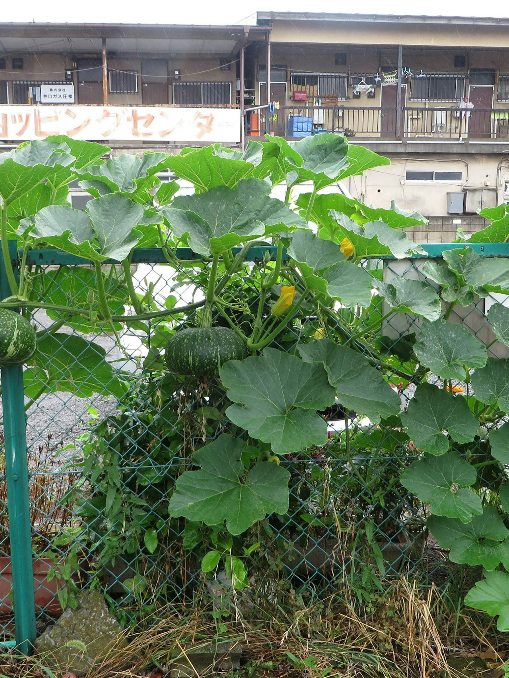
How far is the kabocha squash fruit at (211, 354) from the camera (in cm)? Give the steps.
Opposite edges: (165, 354), (248, 351)
True span ≈ 22.2 cm
Span in pixels = √((248 − 165)² + (354 − 351)²) = 83 px
Focal length ≈ 640 px
Depth = focal length × true span / span in pixels = 640 × 22.2 / 83 = 171.2 cm
